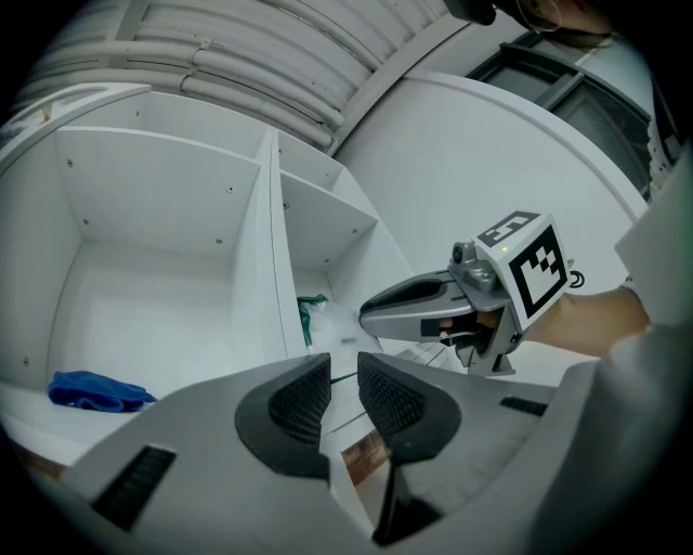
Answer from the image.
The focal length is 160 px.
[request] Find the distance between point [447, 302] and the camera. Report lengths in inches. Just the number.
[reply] 4.8
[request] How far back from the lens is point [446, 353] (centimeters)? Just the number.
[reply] 25.3
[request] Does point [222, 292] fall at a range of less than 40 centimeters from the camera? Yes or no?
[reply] Yes
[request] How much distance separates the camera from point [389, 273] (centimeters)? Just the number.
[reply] 36.1
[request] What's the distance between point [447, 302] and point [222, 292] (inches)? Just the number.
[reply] 14.6
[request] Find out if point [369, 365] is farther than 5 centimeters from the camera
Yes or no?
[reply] Yes
